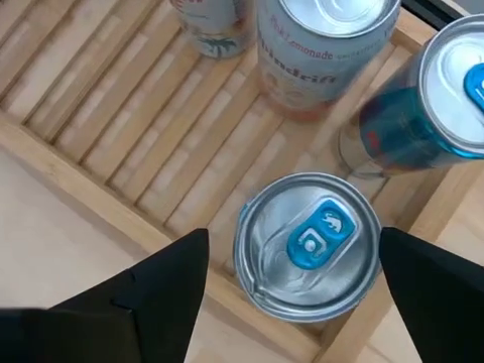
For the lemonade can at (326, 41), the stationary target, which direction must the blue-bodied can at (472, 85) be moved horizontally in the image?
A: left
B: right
A: left
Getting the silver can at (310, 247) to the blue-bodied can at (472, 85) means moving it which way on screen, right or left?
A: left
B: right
B: right
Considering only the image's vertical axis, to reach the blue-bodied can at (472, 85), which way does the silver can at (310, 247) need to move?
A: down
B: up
B: up
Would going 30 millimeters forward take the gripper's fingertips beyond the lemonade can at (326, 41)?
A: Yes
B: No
B: No
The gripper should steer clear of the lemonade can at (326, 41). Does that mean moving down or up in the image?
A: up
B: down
B: down
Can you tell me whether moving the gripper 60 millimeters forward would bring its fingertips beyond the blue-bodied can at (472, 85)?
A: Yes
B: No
A: Yes
